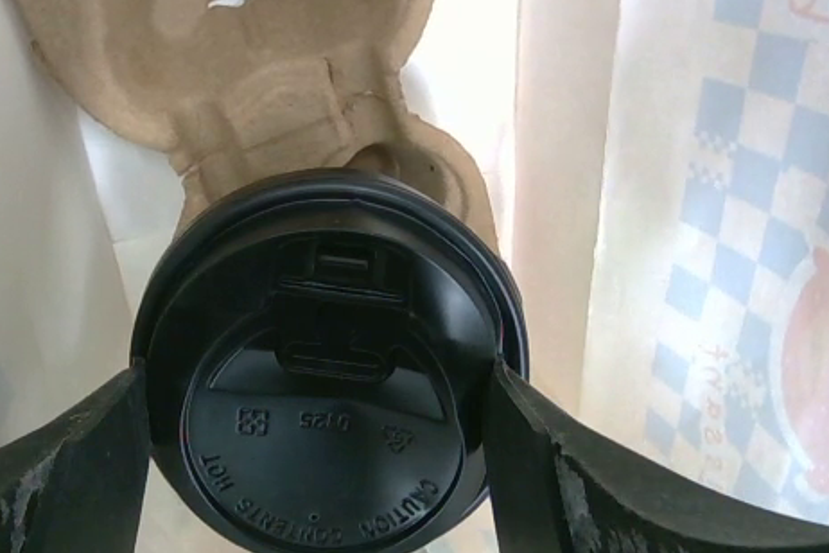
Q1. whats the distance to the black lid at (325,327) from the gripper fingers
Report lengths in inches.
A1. Around 1.0 in to the black lid at (325,327).

